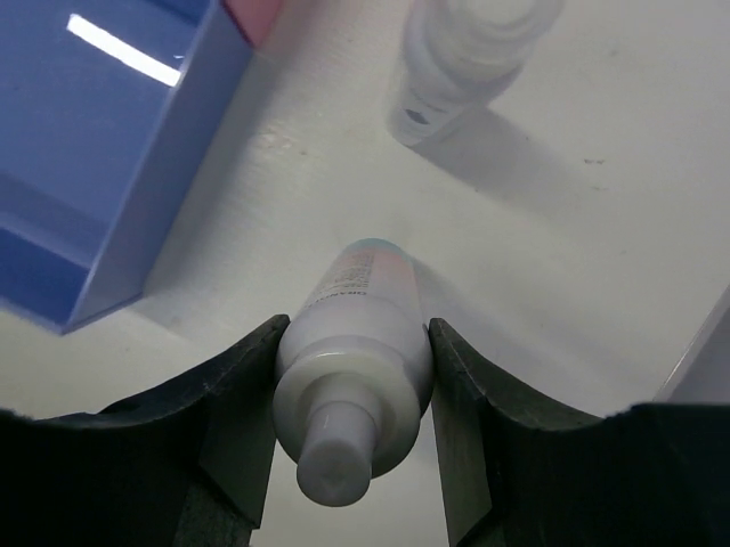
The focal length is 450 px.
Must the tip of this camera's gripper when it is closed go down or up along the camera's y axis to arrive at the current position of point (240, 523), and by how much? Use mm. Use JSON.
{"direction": "down", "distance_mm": 34}

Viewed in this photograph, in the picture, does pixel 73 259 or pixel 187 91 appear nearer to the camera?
pixel 187 91

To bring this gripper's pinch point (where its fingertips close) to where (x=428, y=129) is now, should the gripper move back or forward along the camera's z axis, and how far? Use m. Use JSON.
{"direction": "forward", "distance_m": 0.057}

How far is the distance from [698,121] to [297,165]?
248 millimetres

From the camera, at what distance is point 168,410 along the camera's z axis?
7.2 centimetres

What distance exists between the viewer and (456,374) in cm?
9.5

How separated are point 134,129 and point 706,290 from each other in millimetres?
370

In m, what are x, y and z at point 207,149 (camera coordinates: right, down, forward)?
(-0.099, -0.071, 0.262)

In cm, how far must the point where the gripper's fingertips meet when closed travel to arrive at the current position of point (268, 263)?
14.1

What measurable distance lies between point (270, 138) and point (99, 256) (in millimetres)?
115

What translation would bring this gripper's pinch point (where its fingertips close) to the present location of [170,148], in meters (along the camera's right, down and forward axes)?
(-0.092, -0.077, 0.064)

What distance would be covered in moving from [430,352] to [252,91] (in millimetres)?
204

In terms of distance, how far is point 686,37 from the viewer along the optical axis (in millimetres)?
265

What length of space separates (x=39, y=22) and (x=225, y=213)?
14.4cm

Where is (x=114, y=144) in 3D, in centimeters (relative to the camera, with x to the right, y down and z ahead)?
(-15.2, -7.3, 25.8)

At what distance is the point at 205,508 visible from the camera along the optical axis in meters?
0.08

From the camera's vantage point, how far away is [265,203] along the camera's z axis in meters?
0.27

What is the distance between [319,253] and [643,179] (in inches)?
8.14

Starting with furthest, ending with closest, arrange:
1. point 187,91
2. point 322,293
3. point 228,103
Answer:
point 228,103
point 187,91
point 322,293

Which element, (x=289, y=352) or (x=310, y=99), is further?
(x=310, y=99)

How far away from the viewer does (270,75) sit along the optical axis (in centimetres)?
25.9

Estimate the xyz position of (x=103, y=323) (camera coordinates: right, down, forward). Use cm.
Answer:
(-16.9, 3.3, 27.6)

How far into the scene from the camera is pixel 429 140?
268 mm

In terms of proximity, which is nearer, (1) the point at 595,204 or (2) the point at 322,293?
(2) the point at 322,293

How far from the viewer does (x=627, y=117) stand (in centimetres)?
27.1

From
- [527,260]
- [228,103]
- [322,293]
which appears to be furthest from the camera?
[527,260]

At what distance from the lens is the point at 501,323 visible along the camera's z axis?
28.6 centimetres
